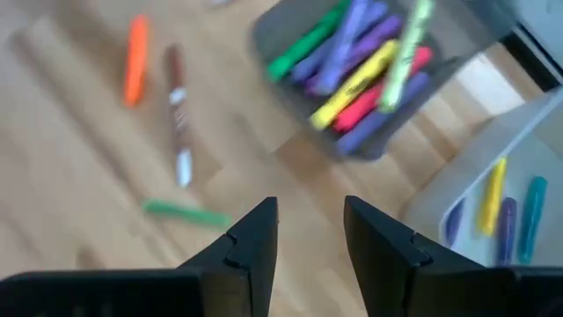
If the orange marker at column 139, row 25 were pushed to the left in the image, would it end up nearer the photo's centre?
No
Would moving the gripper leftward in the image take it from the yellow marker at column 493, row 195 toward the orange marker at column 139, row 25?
Yes
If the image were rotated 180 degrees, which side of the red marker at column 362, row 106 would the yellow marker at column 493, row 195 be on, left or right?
Left
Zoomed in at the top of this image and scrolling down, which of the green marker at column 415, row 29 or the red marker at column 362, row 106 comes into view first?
The green marker
